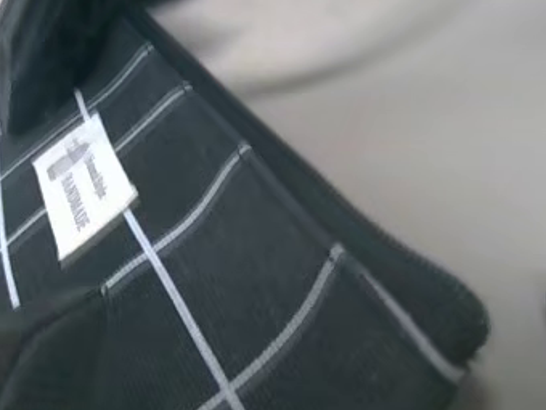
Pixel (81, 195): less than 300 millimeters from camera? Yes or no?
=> yes
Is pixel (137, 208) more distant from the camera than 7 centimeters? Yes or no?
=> yes
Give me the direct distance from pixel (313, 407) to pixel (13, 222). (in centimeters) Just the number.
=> 12.2
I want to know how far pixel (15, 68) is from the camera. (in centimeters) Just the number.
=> 21.0
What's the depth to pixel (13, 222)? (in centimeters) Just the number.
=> 19.0
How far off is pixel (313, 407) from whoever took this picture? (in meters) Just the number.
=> 0.106
